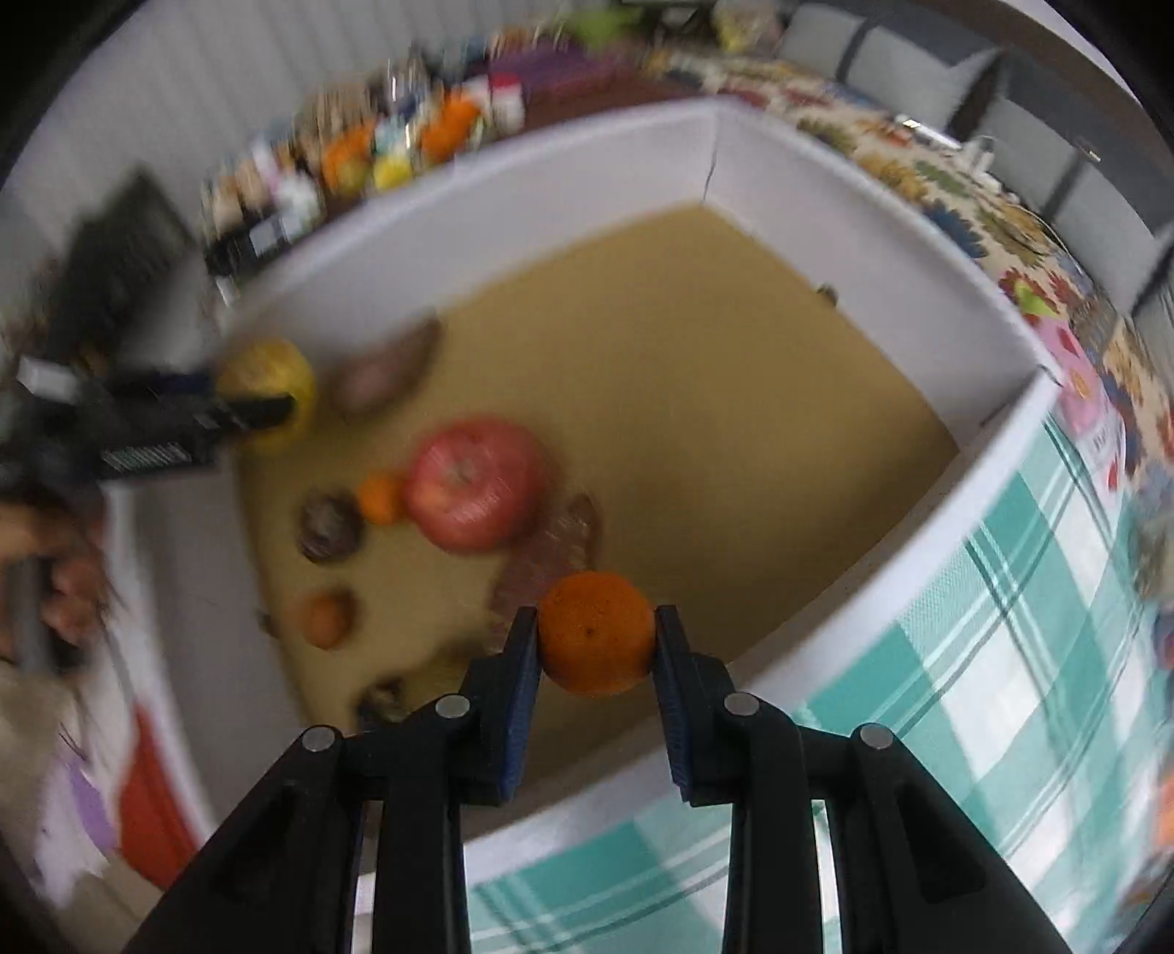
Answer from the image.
Operator: Width of the small orange greater than 40 mm?
Robot: No.
